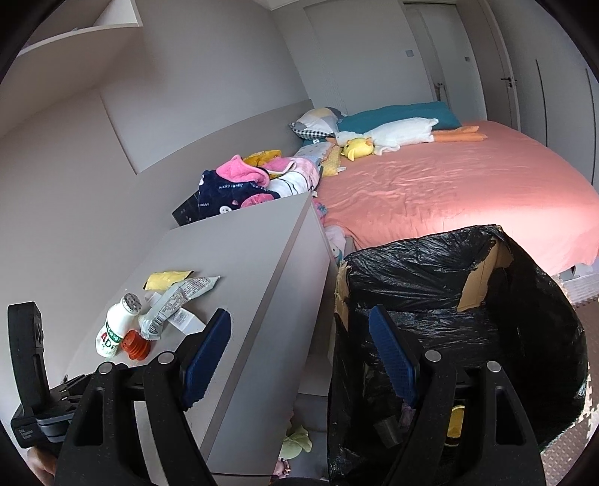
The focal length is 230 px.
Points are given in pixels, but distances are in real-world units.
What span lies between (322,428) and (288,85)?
258.8cm

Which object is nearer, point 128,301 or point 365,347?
point 128,301

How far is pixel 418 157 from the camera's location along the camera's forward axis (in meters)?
1.117

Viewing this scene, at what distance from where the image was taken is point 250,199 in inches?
24.76

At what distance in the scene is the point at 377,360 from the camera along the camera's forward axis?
39.6 cm

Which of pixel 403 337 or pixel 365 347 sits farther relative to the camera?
pixel 365 347

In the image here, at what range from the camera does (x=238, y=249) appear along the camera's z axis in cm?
38.0

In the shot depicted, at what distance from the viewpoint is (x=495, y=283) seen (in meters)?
0.337

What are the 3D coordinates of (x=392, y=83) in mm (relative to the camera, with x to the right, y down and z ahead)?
(1132, -2072, 2084)

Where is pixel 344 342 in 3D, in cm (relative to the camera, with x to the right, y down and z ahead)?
(6.1, 12.5, 29.7)

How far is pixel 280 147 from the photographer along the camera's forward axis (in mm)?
1510

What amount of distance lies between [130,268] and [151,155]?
14.74 inches

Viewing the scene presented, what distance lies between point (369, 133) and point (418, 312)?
1383 millimetres

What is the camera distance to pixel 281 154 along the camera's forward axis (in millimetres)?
1509

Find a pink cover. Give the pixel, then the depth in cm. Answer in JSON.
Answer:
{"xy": [449, 187], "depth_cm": 80.0}

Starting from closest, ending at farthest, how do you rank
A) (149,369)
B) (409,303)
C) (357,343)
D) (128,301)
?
1. (149,369)
2. (128,301)
3. (357,343)
4. (409,303)

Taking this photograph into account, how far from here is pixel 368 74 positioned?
208.0cm

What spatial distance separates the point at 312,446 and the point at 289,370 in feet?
2.154

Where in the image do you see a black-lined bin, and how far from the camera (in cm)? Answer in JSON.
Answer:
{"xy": [468, 318], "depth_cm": 39.4}
